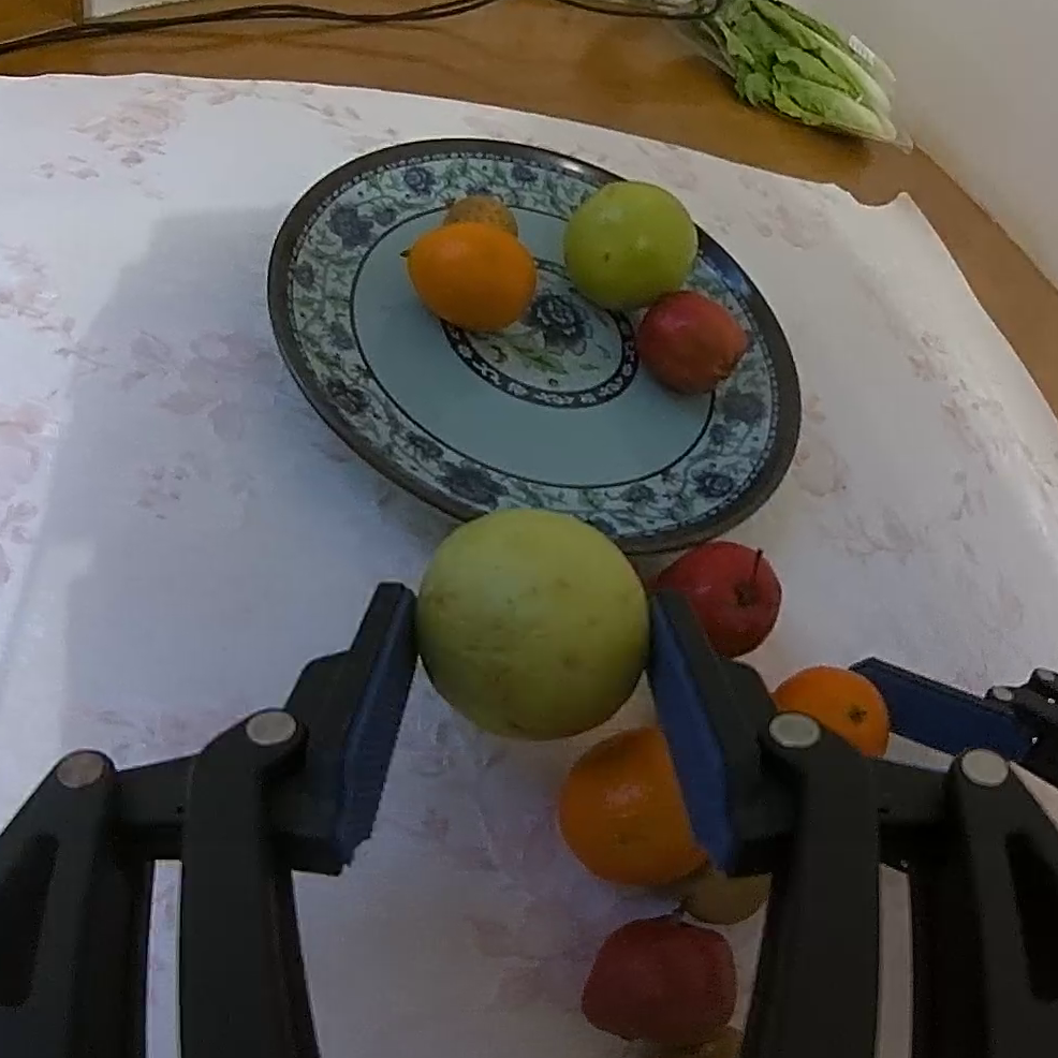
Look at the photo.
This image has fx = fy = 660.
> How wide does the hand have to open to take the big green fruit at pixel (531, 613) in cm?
3.9 cm.
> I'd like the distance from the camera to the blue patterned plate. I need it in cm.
19.0 cm.
